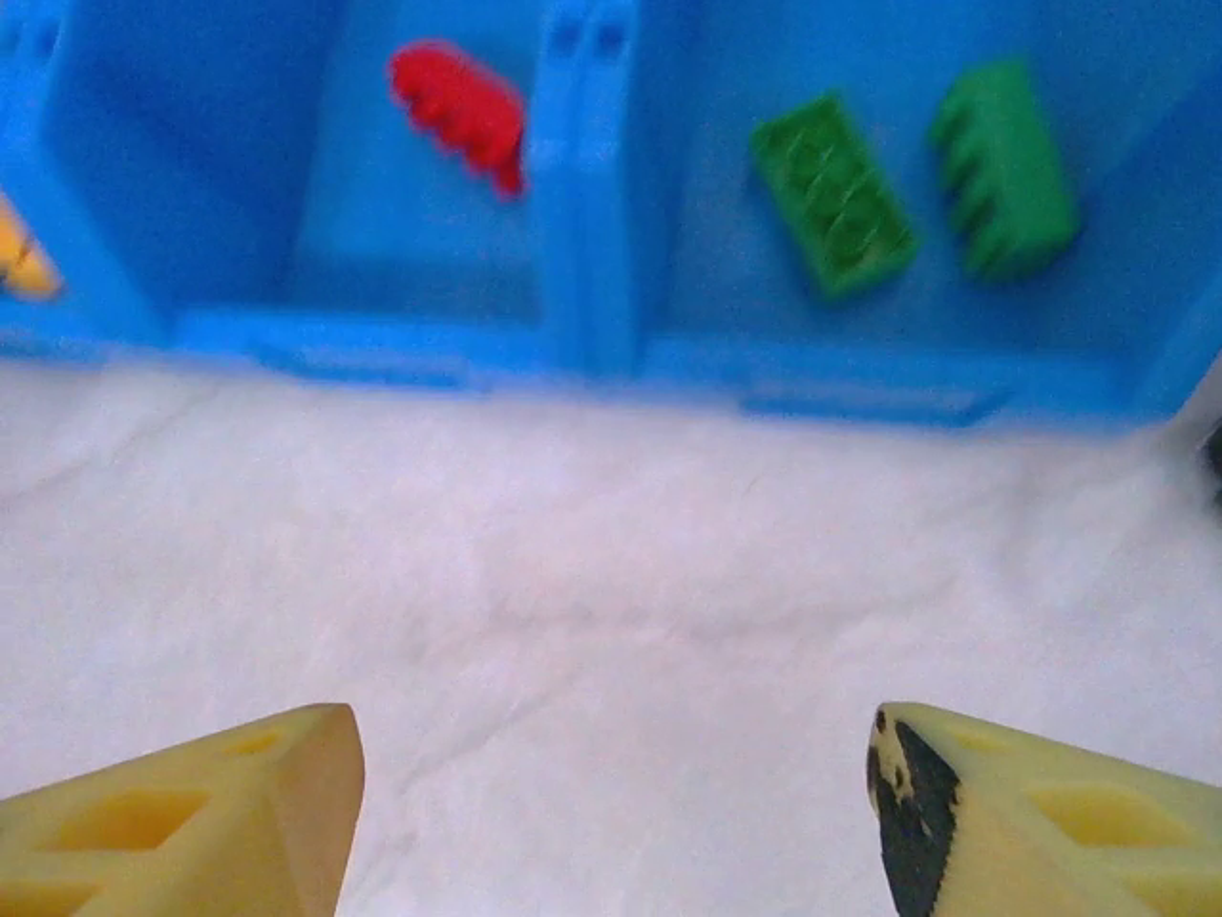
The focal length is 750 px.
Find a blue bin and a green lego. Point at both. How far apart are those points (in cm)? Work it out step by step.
Blue bin: at (707, 304), depth: about 26.8 cm
Green lego: at (837, 205), depth: about 25.0 cm
Gap in the image plane: about 5.0 cm
Depth gap = 26.8 - 25.0 = 1.8 cm
Total distance = sqrt(gap in the image plane^2 + depth gap^2) = sqrt(5.0^2 + 1.8^2) = 5.3 cm
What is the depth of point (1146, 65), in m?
0.202
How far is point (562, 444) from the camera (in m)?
0.272
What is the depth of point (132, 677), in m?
0.281
